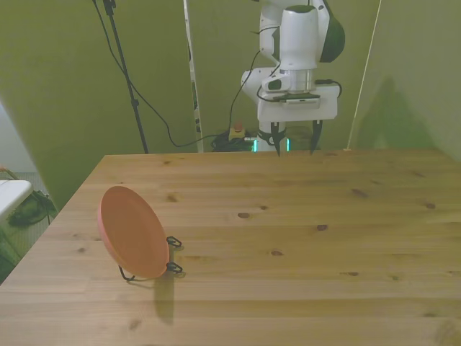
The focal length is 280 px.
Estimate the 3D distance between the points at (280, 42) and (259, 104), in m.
0.14
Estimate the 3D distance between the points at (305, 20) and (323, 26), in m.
0.12
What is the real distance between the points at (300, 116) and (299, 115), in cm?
0.4
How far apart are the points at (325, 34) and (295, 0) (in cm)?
18.8
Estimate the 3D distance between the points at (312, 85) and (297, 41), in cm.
10.3
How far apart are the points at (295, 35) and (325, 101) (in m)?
0.17
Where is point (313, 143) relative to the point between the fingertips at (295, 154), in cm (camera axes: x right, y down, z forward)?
4.1, -2.6, -2.8
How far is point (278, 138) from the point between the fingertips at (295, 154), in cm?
7.1
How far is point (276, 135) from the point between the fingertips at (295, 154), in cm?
8.1
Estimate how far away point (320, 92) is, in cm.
67.1
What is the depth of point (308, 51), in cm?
61.3
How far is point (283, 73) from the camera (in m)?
0.65
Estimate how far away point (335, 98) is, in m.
0.68
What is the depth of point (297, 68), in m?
0.63
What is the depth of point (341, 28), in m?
0.68
